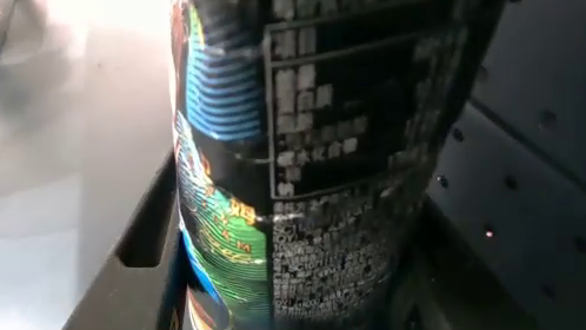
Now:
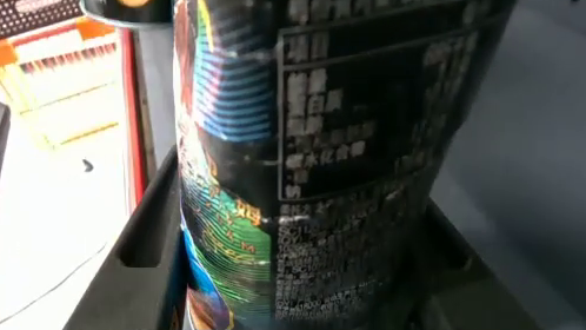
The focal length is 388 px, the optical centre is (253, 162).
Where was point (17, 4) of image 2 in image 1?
out of view
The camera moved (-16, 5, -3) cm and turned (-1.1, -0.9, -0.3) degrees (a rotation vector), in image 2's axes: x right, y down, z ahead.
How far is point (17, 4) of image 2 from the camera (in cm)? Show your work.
In image 1: out of view, so can't triangulate
Depth ≈ 64.0 cm
